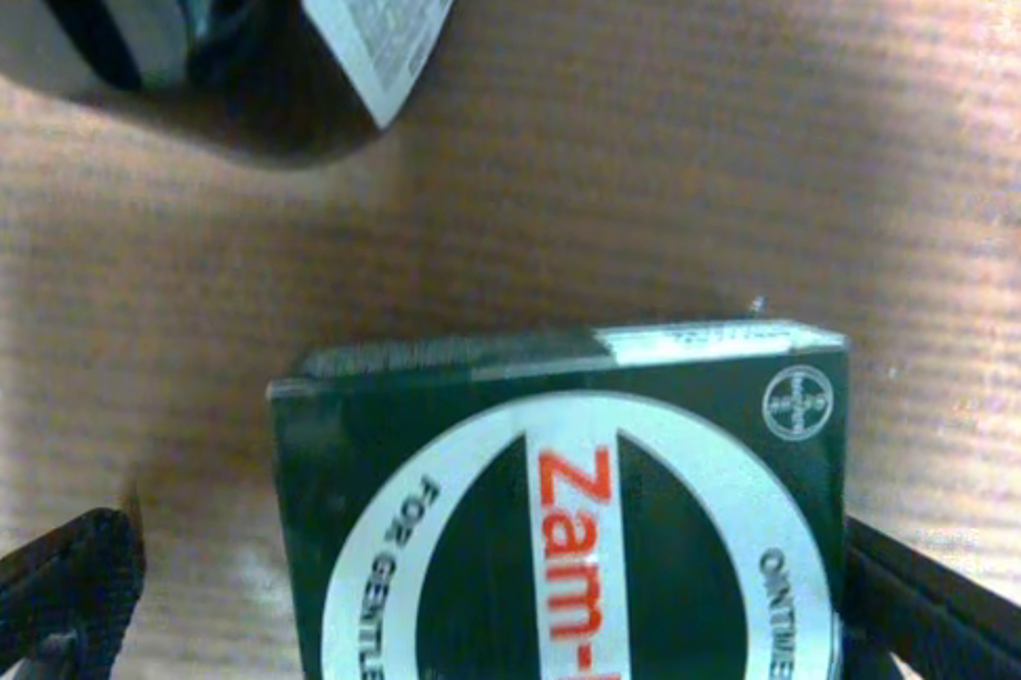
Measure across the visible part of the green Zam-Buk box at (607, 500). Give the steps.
Real size ≈ 6.0 cm
Edge pixels: (281, 500), (841, 500)
Apparent size = 841 − 281 = 560 px
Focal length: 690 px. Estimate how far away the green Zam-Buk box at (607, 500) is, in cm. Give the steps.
Depth = focal length × real size ÷ apparent size = 690 × 6.0 ÷ 560 = 7.4 cm
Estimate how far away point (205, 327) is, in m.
0.095
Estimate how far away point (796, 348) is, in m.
0.072
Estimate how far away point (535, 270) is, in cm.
9.5
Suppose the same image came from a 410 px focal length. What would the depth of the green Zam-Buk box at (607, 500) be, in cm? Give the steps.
Depth = focal length × real size ÷ apparent size = 410 × 6.0 ÷ 560 = 4.4 cm
